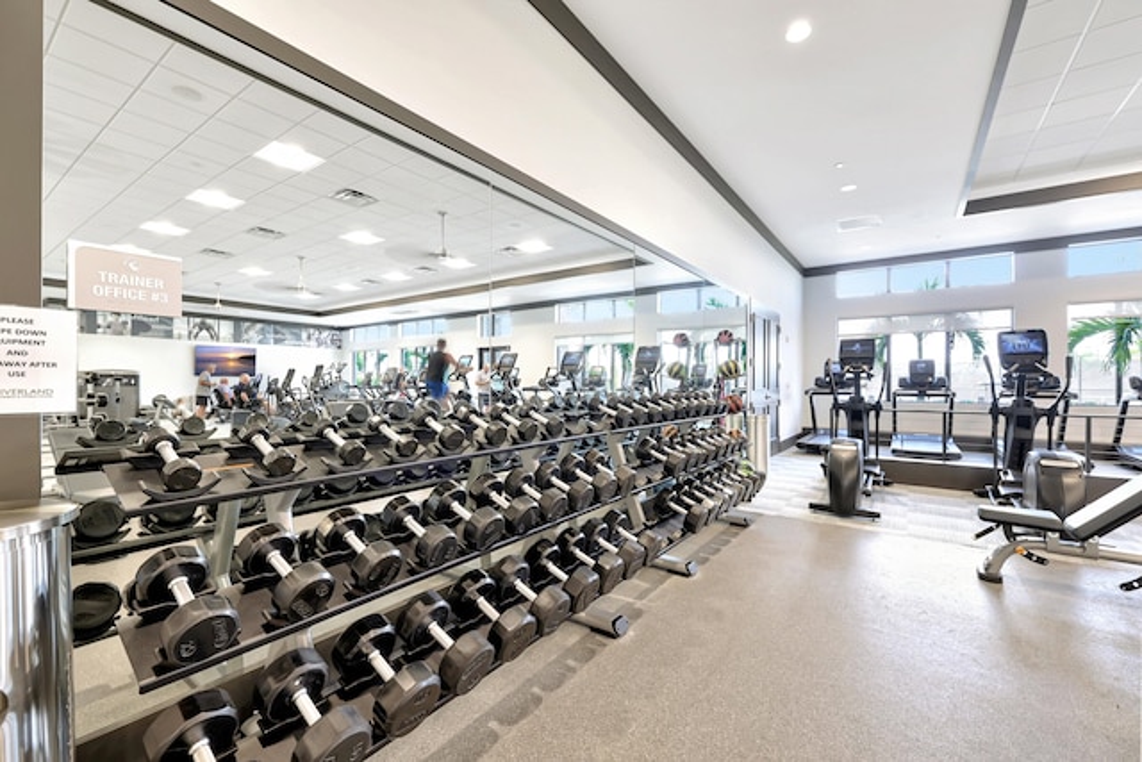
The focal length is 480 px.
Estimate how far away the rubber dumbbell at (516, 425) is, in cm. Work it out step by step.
Endpoints: (495, 405), (532, 441)
Actual size ≈ 25.7 cm
Size in pixels = √((532 - 495)² + (441 - 405)²) = 52 px
Depth = focal length × actual size / size in pixels = 480 × 25.7 / 52 = 237.2 cm
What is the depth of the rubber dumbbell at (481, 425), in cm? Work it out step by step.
Endpoints: (451, 410), (506, 441)
Actual size ≈ 28.4 cm
Size in pixels = √((506 - 451)² + (441 - 410)²) = 63 px
Depth = focal length × actual size / size in pixels = 480 × 28.4 / 63 = 216.4 cm
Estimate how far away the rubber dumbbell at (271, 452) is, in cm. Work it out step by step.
Endpoints: (243, 426), (291, 474)
Actual size ≈ 20.7 cm
Size in pixels = √((291 - 243)² + (474 - 426)²) = 68 px
Depth = focal length × actual size / size in pixels = 480 × 20.7 / 68 = 146.1 cm
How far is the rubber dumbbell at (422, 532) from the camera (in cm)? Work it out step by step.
Endpoints: (392, 499), (447, 562)
Actual size ≈ 32.2 cm
Size in pixels = √((447 - 392)² + (562 - 499)²) = 84 px
Depth = focal length × actual size / size in pixels = 480 × 32.2 / 84 = 184.0 cm
